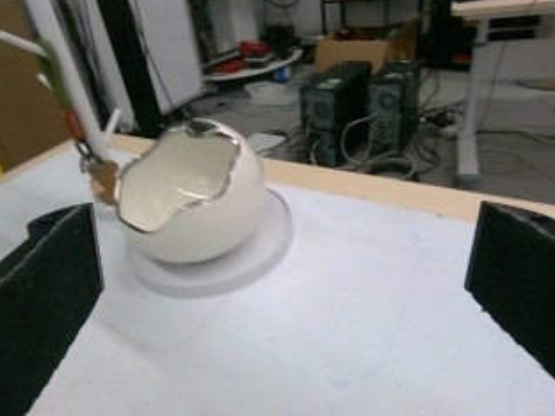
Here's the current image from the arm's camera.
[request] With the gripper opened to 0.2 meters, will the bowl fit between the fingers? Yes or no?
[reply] yes
